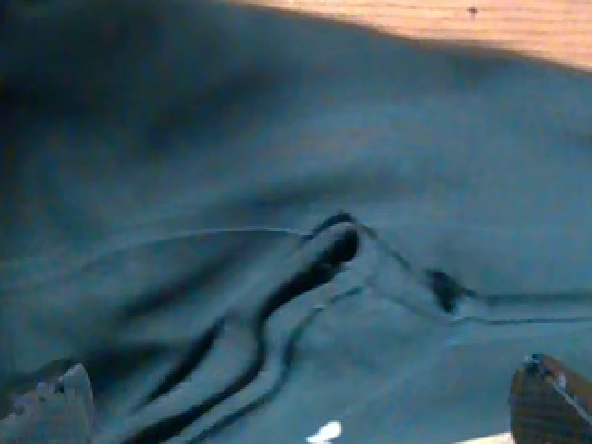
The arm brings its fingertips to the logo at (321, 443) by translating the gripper 1 centimetre right, 12 centimetres down and 9 centimetres forward.
